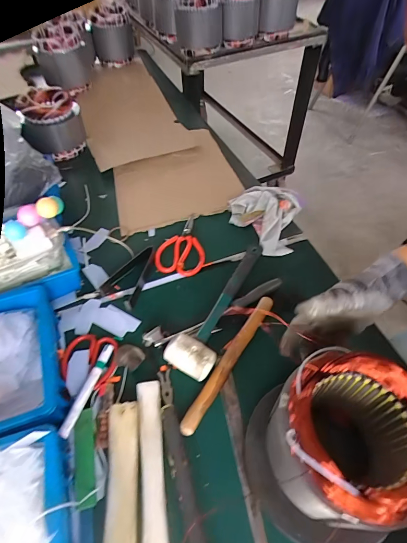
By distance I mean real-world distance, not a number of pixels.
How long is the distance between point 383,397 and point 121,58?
1.351 m

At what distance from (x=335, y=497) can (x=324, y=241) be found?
5.137 ft

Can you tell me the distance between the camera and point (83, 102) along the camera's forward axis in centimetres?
98.7

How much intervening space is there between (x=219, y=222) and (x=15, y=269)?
0.391m

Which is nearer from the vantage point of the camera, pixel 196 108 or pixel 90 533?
pixel 90 533

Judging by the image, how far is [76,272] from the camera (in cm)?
54.5

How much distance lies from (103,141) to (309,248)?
2.477ft

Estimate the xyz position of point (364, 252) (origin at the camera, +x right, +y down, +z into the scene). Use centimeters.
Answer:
(89.5, -10.6, 175.6)

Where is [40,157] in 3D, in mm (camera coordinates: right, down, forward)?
(-326, -227, 631)

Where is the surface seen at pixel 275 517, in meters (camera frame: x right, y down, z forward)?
(0.087, 0.298, 0.382)

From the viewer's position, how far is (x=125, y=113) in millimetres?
975

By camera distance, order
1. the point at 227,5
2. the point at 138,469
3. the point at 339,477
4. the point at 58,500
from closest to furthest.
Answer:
the point at 339,477, the point at 58,500, the point at 138,469, the point at 227,5

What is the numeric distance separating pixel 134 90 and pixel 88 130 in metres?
0.193

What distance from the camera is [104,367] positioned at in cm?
49.7

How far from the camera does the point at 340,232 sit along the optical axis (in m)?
1.730

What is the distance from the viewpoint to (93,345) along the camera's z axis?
0.518m

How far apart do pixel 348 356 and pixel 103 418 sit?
0.344m

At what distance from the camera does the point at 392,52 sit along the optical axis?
188.4 centimetres

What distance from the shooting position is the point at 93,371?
483 millimetres

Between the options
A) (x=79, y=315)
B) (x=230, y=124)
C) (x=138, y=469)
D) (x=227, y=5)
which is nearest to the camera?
(x=138, y=469)

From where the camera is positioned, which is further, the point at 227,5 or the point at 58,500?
the point at 227,5

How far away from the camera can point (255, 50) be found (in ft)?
3.845

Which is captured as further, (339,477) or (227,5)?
(227,5)
